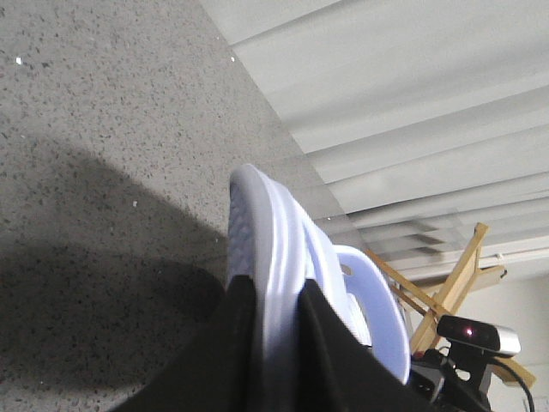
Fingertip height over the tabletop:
10.5 cm.
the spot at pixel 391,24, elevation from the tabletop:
15.8 cm.
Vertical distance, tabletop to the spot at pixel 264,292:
10.9 cm.
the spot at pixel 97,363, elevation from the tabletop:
0.0 cm.
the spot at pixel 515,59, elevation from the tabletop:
29.1 cm.
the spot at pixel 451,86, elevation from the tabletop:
21.6 cm.
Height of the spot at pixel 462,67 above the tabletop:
23.0 cm.
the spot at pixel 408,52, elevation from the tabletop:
17.1 cm.
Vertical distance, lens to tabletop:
14.7 cm.
